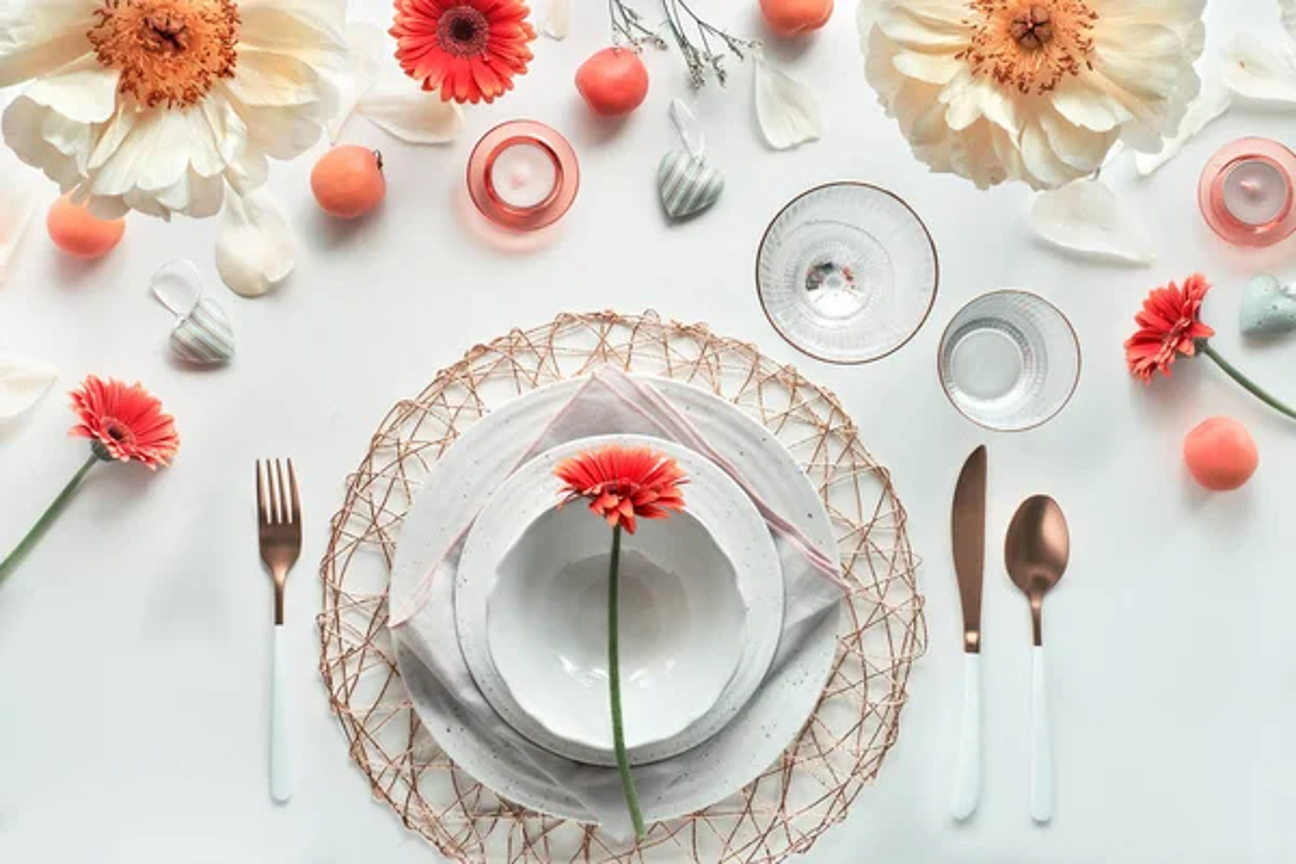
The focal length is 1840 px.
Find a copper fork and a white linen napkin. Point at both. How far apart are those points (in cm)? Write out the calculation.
Copper fork: at (279, 560), depth ≈ 113.6 cm
White linen napkin: at (437, 592), depth ≈ 106.7 cm
Offset in the image plane ≈ 10.6 cm
Depth offset = 113.6 - 106.7 = 6.9 cm
Straight-line distance = √(offset in the image plane² + depth offset²) = √(10.6² + 6.9²) = 12.6 cm
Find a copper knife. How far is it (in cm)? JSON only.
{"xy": [973, 625], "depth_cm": 114.9}
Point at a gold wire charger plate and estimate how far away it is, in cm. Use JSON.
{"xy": [841, 703], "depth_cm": 114.6}
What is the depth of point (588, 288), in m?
1.156
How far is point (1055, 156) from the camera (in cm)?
94.7
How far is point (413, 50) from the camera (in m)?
1.067
